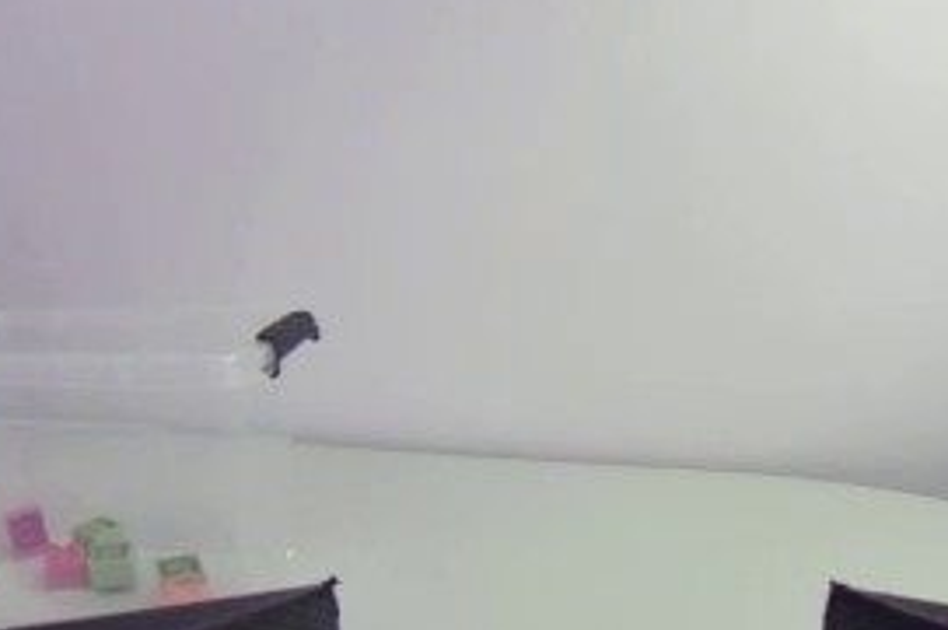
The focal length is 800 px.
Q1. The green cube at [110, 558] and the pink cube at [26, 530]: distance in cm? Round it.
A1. Roughly 6 cm in a straight line.

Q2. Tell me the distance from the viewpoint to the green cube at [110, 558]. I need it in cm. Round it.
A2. The camera is 40 cm from the green cube at [110, 558].

